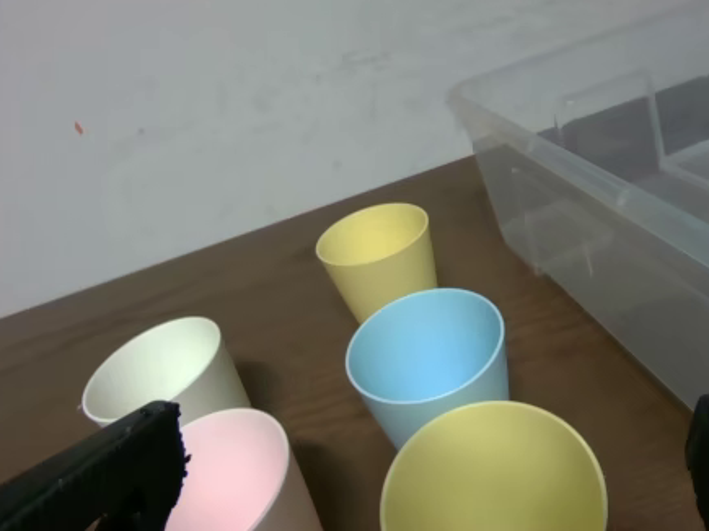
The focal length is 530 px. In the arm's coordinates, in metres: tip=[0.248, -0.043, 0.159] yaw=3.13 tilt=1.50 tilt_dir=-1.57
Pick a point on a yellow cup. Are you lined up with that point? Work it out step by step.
Yellow cup: pixel (494, 466)
Where the gripper would land if it went straight down: below the image
Offset right in the image ≈ 0.003 m
Offset up in the image ≈ 0.079 m
Image right, in the arm's axes = (cos(yaw), sin(yaw)) = (cos(3.13), sin(3.13)) = (-1.000, 0.012)
Image up, in the arm's axes = (-sin(yaw), cos(yaw)) = (-0.012, -1.000)
Move = offset right × image right + offset up × image up = 0.003 × (-1.000, 0.012) + 0.079 × (-0.012, -1.000) = (-0.004, -0.079) m
Target = tip + move = (0.248, -0.043) + (-0.004, -0.079) = (0.244, -0.122) m
Length of the move = √((-0.004)² + (-0.079)²) = 0.079 m
Lined up (within 0.02 m)? 0.079 ≥ 0.02, so no
